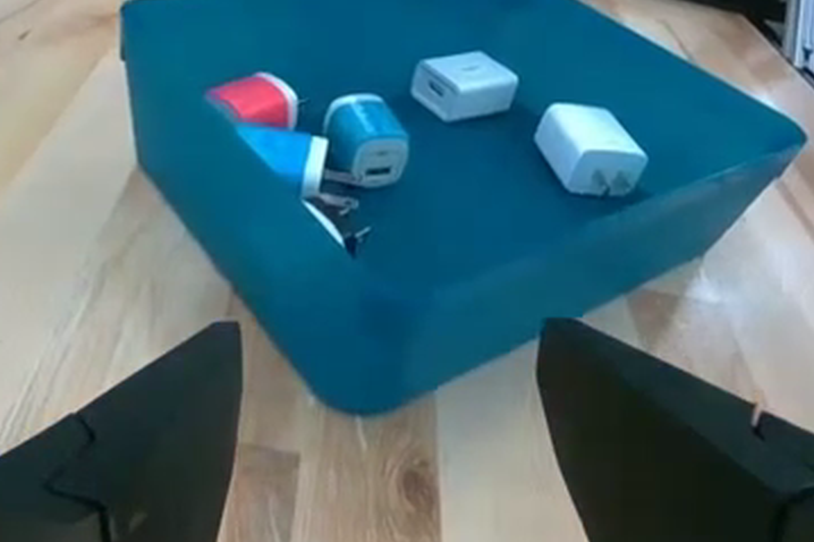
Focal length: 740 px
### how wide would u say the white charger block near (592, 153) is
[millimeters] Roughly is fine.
59

